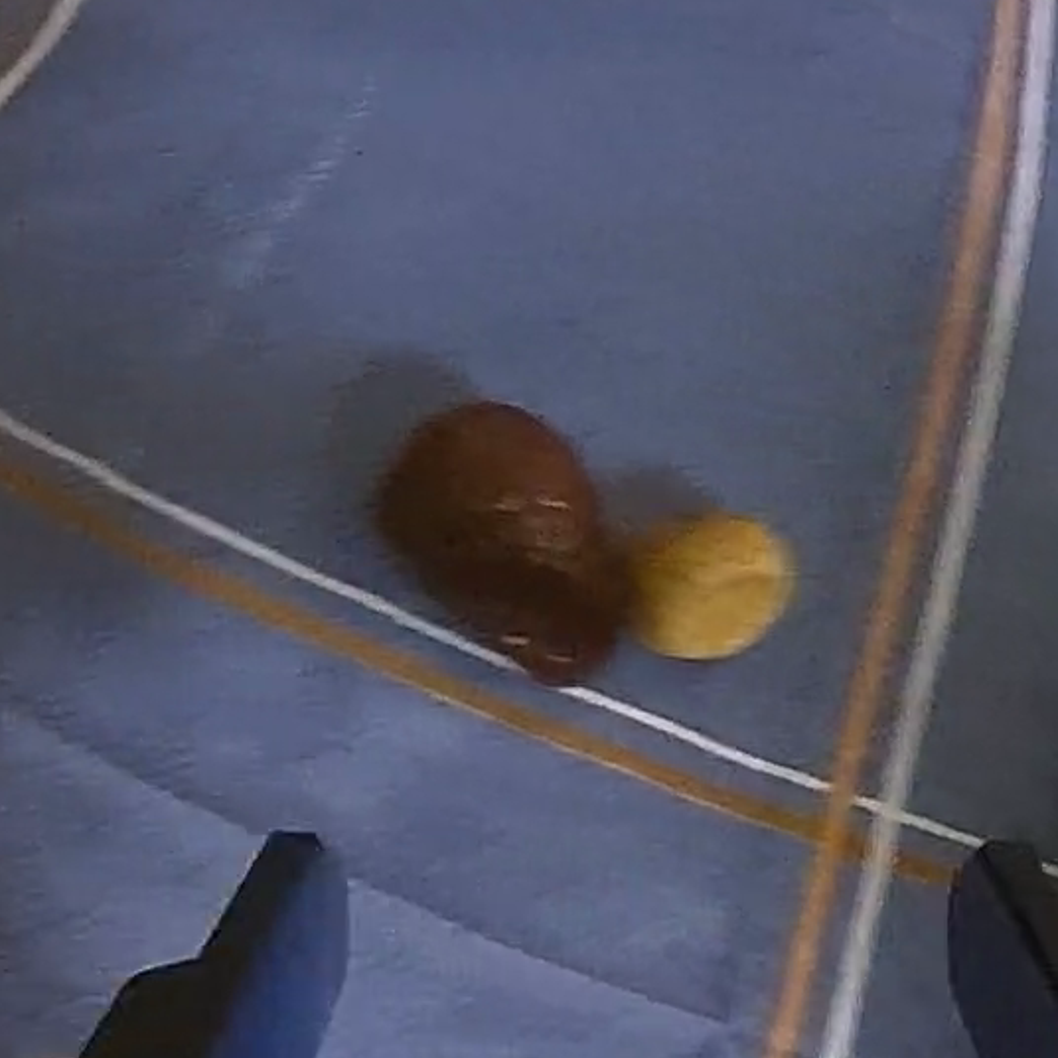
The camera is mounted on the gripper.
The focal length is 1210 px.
The length of the dark brown fruit at (490, 504) is about 1.7 inches.
Width-wise, the dark brown fruit at (490, 504) comes in at 1.1 inches.
